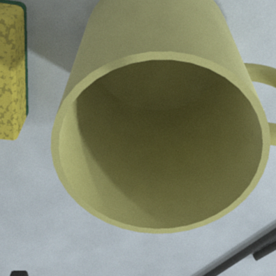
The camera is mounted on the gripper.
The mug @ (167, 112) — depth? approximately 29 cm
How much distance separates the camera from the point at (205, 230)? approximately 35 cm
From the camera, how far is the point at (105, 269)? approximately 38 cm
